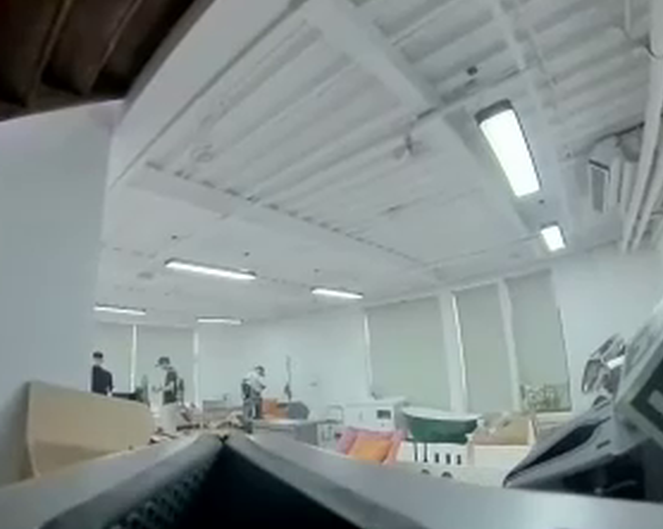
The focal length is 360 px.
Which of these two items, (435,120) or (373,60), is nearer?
(373,60)

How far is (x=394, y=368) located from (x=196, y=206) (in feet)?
14.390

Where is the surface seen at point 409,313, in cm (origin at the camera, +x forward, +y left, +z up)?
(583.9, -122.9, -76.1)

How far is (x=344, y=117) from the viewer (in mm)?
2116

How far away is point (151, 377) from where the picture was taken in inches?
193.90

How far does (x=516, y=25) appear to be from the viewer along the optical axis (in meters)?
1.549

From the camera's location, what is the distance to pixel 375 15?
1455mm

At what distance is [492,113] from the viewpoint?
5.544 ft

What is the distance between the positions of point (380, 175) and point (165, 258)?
2.387m

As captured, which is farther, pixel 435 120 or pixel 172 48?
pixel 435 120

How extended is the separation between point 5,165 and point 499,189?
10.378ft

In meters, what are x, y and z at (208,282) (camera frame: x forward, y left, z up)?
(4.308, 1.513, -0.230)

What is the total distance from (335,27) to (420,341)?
5.102 metres

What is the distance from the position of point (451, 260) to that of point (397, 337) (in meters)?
1.548

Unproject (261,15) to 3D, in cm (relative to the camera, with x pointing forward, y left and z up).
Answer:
(110.6, 19.8, 87.8)

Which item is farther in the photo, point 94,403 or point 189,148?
point 189,148

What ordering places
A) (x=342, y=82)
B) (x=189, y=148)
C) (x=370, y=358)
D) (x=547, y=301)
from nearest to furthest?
(x=342, y=82) → (x=189, y=148) → (x=547, y=301) → (x=370, y=358)

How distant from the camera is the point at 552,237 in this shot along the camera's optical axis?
3911 mm

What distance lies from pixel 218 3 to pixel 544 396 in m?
5.925

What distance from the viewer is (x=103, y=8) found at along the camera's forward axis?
0.903m

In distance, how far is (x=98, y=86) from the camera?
130.9cm

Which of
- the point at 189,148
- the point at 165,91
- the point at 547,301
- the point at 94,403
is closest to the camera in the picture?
the point at 94,403

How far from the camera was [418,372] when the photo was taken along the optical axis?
565.8cm
